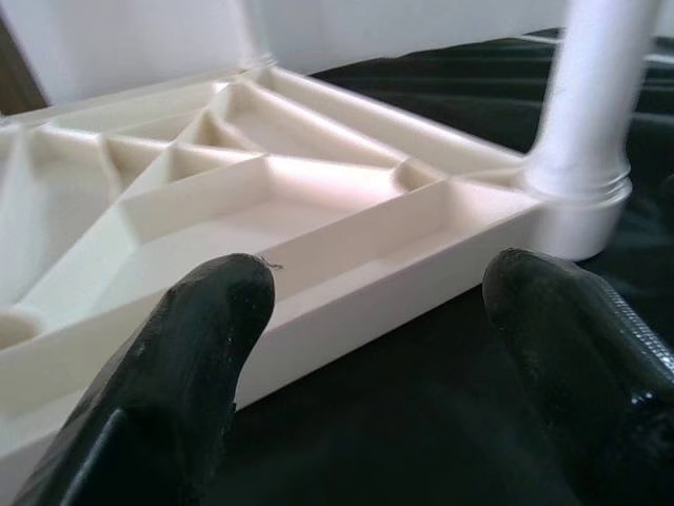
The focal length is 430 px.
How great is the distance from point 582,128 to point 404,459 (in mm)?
158

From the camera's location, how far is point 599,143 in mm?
191

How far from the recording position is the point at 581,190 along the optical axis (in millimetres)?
201

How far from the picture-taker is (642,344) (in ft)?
0.202

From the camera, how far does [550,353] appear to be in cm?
7.5

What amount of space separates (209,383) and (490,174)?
7.71 inches

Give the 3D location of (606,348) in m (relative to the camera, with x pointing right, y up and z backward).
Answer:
(0.040, -0.015, -0.064)

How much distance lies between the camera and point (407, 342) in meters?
0.193

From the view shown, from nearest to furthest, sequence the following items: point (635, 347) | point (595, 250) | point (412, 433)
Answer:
1. point (635, 347)
2. point (412, 433)
3. point (595, 250)

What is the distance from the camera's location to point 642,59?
17.7cm

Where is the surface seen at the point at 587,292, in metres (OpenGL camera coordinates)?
(0.041, -0.007, -0.071)

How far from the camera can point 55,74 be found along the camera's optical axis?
0.488 meters

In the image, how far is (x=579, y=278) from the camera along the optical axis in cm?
7.5

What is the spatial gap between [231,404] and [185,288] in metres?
0.024

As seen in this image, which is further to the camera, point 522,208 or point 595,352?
point 522,208

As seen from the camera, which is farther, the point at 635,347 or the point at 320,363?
the point at 320,363

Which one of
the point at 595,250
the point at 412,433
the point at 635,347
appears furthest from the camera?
the point at 595,250

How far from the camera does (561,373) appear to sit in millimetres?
72

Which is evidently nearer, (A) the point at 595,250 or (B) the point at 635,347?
(B) the point at 635,347

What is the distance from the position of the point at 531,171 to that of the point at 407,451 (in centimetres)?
14.4

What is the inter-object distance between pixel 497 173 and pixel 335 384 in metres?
0.138

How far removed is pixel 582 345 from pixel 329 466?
112 millimetres

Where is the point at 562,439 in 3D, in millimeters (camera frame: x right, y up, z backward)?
(37, -31, -71)
